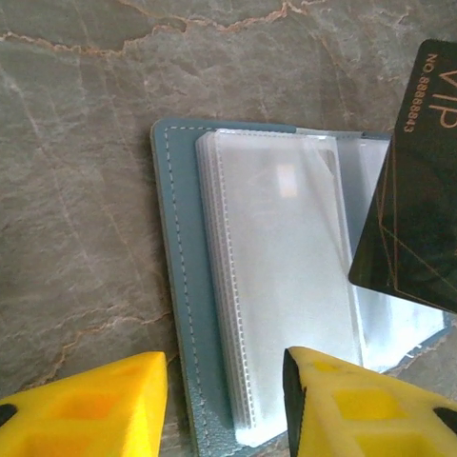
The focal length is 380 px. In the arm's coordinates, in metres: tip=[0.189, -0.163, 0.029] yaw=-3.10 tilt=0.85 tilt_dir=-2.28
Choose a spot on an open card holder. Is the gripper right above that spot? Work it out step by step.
Open card holder: pixel (173, 286)
Where the gripper would land: (192, 358)
Error right in the picture ≈ -0.005 m
Error up in the picture ≈ 0.020 m
Picture right, in the arm's axes = (cos(yaw), sin(yaw)) = (cos(-3.10), sin(-3.10)) = (-0.999, -0.042)
Picture up, in the arm's axes = (-sin(yaw), cos(yaw)) = (0.042, -0.999)
Move = error right · picture right + error up · picture up = -0.005 · (-0.999, -0.042) + 0.020 · (0.042, -0.999) = (0.006, -0.020) m
Goal = tip + move = (0.189, -0.163) + (0.006, -0.020) = (0.195, -0.183) m
Length of the move = √(0.006² + (-0.020)²) = 0.021 m
Lined up (within 0.02 m)? 0.021 ≥ 0.02, so no
